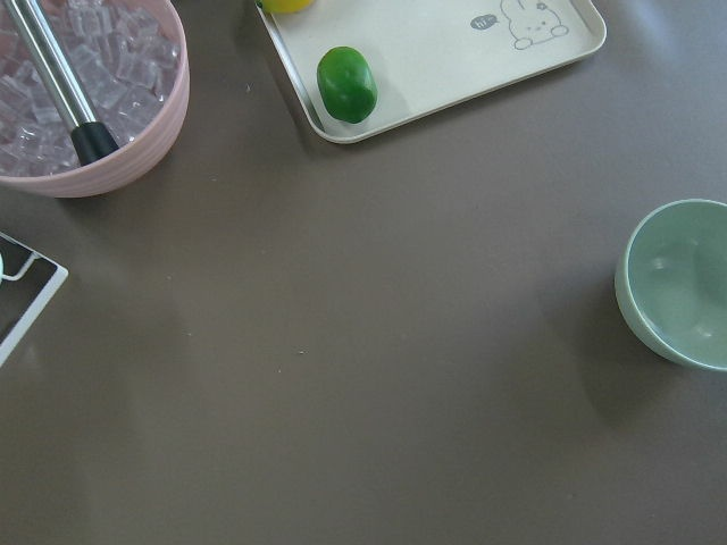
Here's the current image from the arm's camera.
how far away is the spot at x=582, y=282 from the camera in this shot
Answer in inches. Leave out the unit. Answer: 18
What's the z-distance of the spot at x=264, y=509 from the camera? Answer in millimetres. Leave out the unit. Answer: 385
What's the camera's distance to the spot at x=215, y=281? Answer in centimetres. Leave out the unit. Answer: 43
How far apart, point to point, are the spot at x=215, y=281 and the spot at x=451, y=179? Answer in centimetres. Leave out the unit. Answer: 22
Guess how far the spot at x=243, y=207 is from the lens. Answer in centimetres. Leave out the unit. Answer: 45
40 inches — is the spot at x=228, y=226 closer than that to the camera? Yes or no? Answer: Yes.
